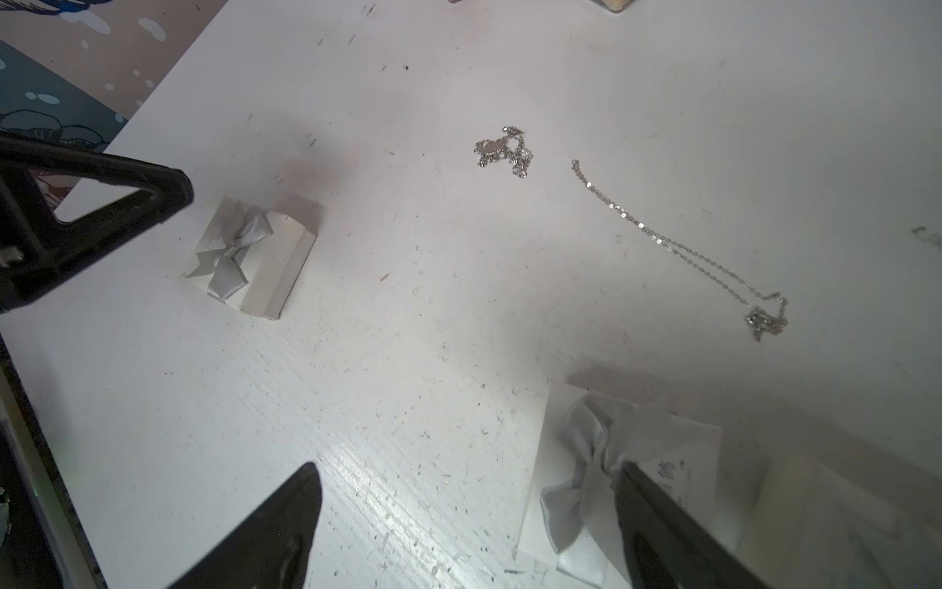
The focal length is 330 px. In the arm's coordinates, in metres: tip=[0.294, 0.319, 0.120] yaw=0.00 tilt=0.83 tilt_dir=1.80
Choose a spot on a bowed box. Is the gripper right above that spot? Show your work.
Bowed box: pixel (285, 244)
Where the gripper would land: (514, 448)
Offset right in the image ≈ -0.177 m
Offset up in the image ≈ 0.135 m
Image right, in the arm's axes = (cos(yaw), sin(yaw)) = (cos(0.00), sin(0.00)) = (1.000, 0.000)
Image up, in the arm's axes = (-sin(yaw), cos(yaw)) = (0.000, 1.000)
Move = offset right × image right + offset up × image up = -0.177 × (1.000, 0.000) + 0.135 × (0.000, 1.000) = (-0.177, 0.135) m
New position = tip + move = (0.294, 0.319) + (-0.177, 0.135) = (0.117, 0.454) m
Distance to move = √((-0.177)² + 0.135²) = 0.223 m
Lined up (within 0.02 m)? 0.223 ≥ 0.02, so no
